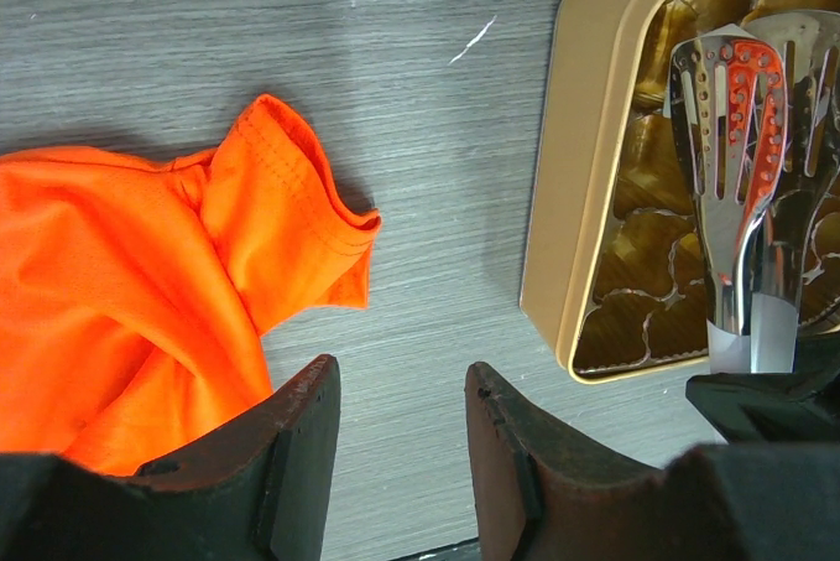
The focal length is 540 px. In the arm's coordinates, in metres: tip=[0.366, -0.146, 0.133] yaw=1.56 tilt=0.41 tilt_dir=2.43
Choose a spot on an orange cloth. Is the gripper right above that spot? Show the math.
Orange cloth: pixel (98, 271)
Spot straight below the gripper: (348, 245)
Gap right in the image ≈ -0.095 m
Gap up in the image ≈ -0.005 m
Image right, in the arm's axes = (cos(yaw), sin(yaw)) = (cos(1.56), sin(1.56)) = (0.011, 1.000)
Image up, in the arm's axes = (-sin(yaw), cos(yaw)) = (-1.000, 0.011)
Move = gap right · image right + gap up · image up = -0.095 · (0.011, 1.000) + (-0.005) · (-1.000, 0.011) = (0.004, -0.095) m
New position = tip + move = (0.366, -0.146) + (0.004, -0.095) = (0.370, -0.241) m
Length of the move = √(0.004² + (-0.095)²) = 0.095 m
Lined up (within 0.02 m)? 0.095 ≥ 0.02, so no
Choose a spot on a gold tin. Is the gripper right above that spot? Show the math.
Gold tin: pixel (611, 278)
Spot straight below the gripper: (348, 245)
Gap right in the image ≈ 0.126 m
Gap up in the image ≈ -0.034 m
Image right, in the arm's axes = (cos(yaw), sin(yaw)) = (cos(1.56), sin(1.56)) = (0.011, 1.000)
Image up, in the arm's axes = (-sin(yaw), cos(yaw)) = (-1.000, 0.011)
Move = gap right · image right + gap up · image up = 0.126 · (0.011, 1.000) + (-0.034) · (-1.000, 0.011) = (0.035, 0.126) m
New position = tip + move = (0.366, -0.146) + (0.035, 0.126) = (0.401, -0.020) m
Length of the move = √(0.035² + 0.126²) = 0.131 m
Lined up (within 0.02 m)? 0.131 ≥ 0.02, so no
